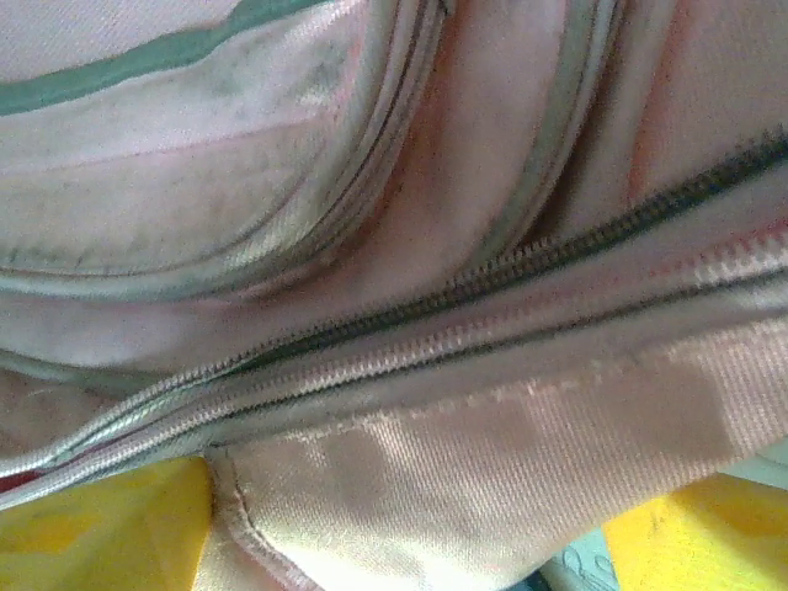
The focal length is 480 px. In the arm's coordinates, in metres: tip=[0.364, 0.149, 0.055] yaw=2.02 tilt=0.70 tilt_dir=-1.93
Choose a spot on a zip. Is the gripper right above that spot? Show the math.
Zip: at (174, 394)
Spot straight below the gripper: (403, 478)
Offset right in the picture ≈ -0.046 m
Offset up in the picture ≈ 0.015 m
Picture right, in the arm's axes = (cos(yaw), sin(yaw)) = (cos(2.02), sin(2.02)) = (-0.434, 0.901)
Picture up, in the arm's axes = (-sin(yaw), cos(yaw)) = (-0.901, -0.434)
Move = offset right × picture right + offset up × picture up = -0.046 × (-0.434, 0.901) + 0.015 × (-0.901, -0.434) = (0.006, -0.048) m
Target = tip + move = (0.364, 0.149) + (0.006, -0.048) = (0.370, 0.101) m
Distance to move = √(0.006² + (-0.048)²) = 0.048 m
Lined up (within 0.02 m)? 0.048 ≥ 0.02, so no
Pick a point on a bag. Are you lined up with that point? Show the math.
Bag: at (521, 175)
Spot straight below the gripper: (403, 478)
Offset right in the picture ≈ 0.022 m
Offset up in the picture ≈ 0.058 m
Picture right, in the arm's axes = (cos(yaw), sin(yaw)) = (cos(2.02), sin(2.02)) = (-0.434, 0.901)
Picture up, in the arm's axes = (-sin(yaw), cos(yaw)) = (-0.901, -0.434)
Move = offset right × picture right + offset up × picture up = 0.022 × (-0.434, 0.901) + 0.058 × (-0.901, -0.434) = (-0.062, -0.005) m
Target = tip + move = (0.364, 0.149) + (-0.062, -0.005) = (0.302, 0.144) m
Distance to move = √((-0.062)² + (-0.005)²) = 0.062 m
Lined up (within 0.02 m)? 0.062 ≥ 0.02, so no
